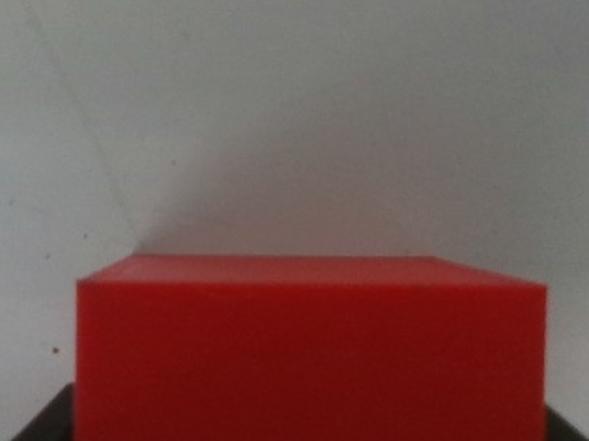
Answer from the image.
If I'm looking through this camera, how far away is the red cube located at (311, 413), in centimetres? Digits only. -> 9.3
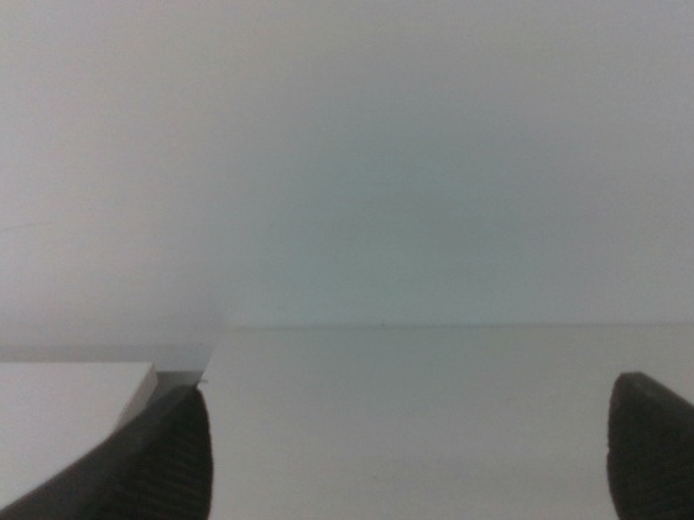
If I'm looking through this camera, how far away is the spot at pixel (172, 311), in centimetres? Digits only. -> 70.1
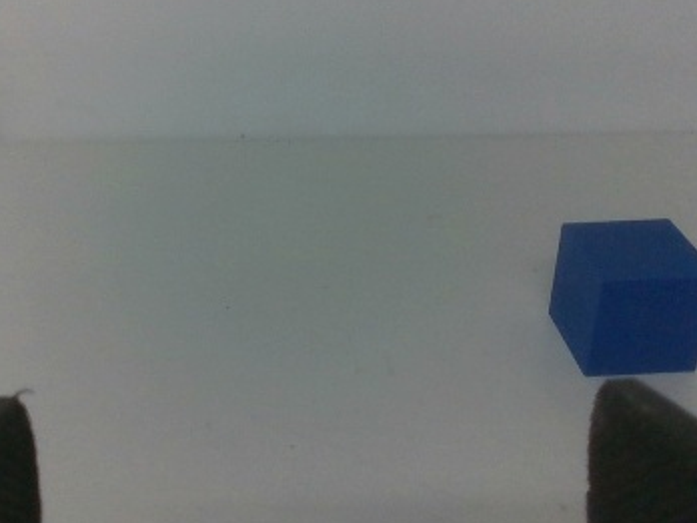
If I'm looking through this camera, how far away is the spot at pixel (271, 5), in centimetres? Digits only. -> 57.6
